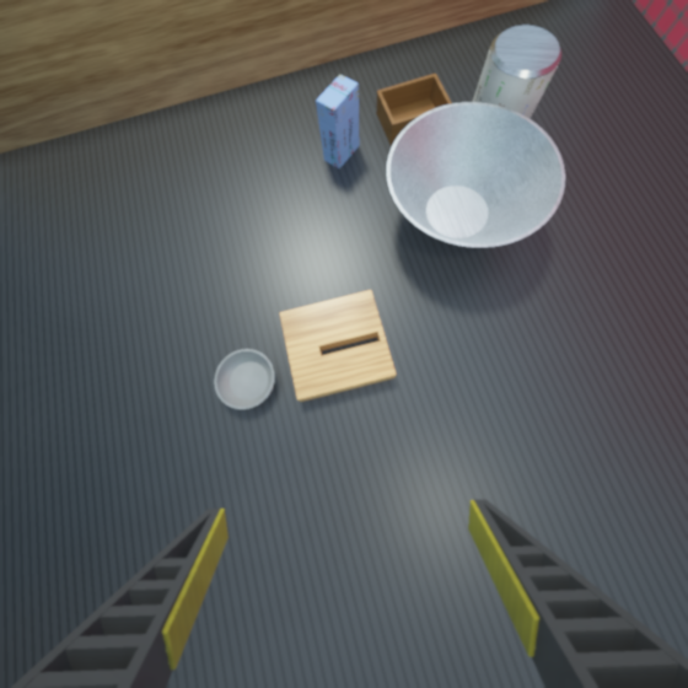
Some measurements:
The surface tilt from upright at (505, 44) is 90°.
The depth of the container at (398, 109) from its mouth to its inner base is 0.030m.
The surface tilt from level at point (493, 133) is 54°.
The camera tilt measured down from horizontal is 74°.
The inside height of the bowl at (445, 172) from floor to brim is 0.070m.
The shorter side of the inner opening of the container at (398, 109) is 0.053m.
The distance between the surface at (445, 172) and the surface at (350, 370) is 0.280m.
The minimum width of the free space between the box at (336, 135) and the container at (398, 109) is 0.041m.
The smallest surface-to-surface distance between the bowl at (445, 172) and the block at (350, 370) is 0.085m.
